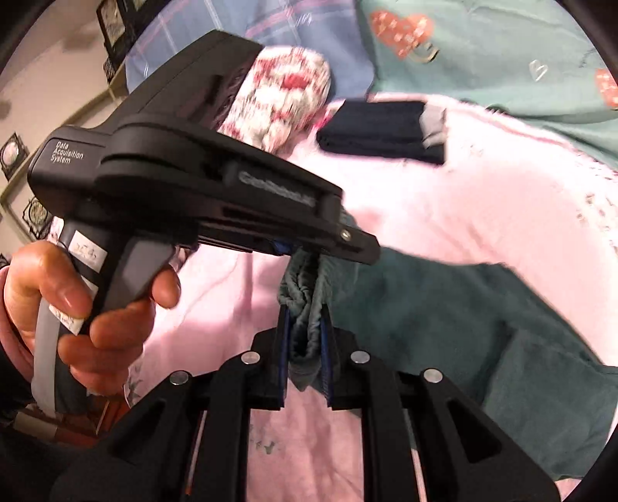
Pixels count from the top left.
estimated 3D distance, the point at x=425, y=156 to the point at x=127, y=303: 15.7 inches
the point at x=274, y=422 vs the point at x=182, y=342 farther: the point at x=182, y=342
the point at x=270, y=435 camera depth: 6.2 inches
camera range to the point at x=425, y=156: 12.7 inches
